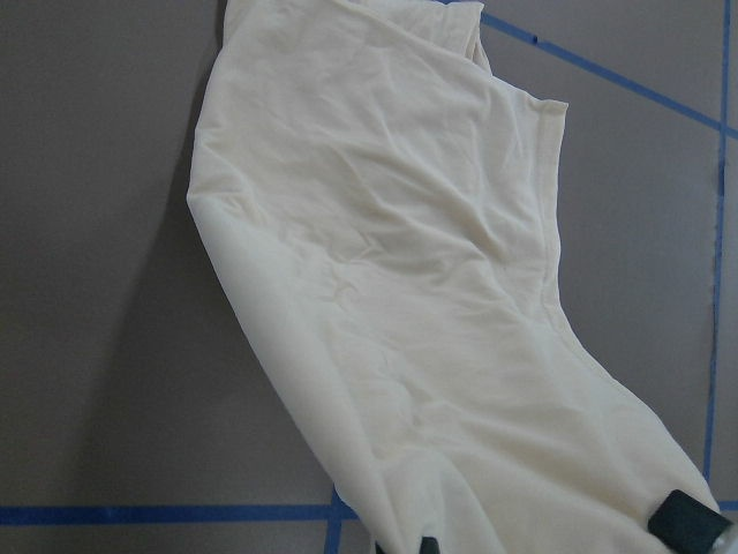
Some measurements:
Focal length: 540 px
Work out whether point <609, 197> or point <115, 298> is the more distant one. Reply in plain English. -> The farther one is point <609, 197>.
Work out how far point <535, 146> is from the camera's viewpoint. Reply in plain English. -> It's 44.5 cm away.
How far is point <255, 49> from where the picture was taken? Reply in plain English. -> Looks like 34.7 cm.
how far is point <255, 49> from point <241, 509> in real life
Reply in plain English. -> The distance is about 29.2 cm.
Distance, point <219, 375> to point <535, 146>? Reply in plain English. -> That's roughly 30.8 cm.
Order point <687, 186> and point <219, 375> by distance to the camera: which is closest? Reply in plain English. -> Pretty sure it's point <219, 375>.
